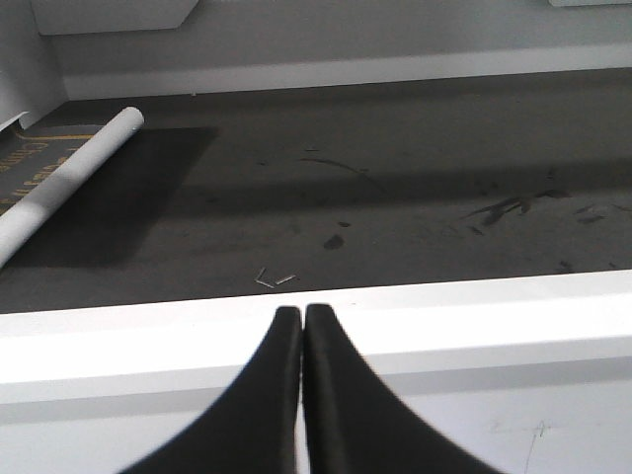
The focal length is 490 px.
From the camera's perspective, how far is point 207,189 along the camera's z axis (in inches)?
22.62

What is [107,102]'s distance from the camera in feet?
3.142

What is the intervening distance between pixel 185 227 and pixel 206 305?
0.525 feet

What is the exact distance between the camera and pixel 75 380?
30.7 centimetres

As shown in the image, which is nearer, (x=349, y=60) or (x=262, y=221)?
(x=262, y=221)

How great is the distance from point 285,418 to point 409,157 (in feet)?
1.928

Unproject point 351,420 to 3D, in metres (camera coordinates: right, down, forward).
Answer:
(0.007, 0.029, 0.069)

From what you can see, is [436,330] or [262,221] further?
[262,221]

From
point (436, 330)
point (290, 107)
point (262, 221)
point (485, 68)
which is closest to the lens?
point (436, 330)

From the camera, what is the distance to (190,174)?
618mm

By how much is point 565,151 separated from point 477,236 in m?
0.263

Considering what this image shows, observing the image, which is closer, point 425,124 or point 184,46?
point 425,124

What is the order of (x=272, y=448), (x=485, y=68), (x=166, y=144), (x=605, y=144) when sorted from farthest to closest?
(x=485, y=68) > (x=166, y=144) > (x=605, y=144) > (x=272, y=448)

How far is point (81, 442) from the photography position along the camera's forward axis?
0.344m

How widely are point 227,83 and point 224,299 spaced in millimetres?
726

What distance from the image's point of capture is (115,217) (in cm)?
51.8

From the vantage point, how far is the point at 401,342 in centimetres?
31.8

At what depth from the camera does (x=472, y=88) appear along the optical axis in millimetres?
916

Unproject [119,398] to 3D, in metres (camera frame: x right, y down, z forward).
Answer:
(-0.122, 0.122, 0.321)

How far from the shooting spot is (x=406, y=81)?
3.274 ft

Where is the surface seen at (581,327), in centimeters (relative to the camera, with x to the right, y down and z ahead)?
(18.3, 7.5, 32.2)

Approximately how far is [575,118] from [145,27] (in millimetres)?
762

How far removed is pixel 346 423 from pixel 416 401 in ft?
1.000
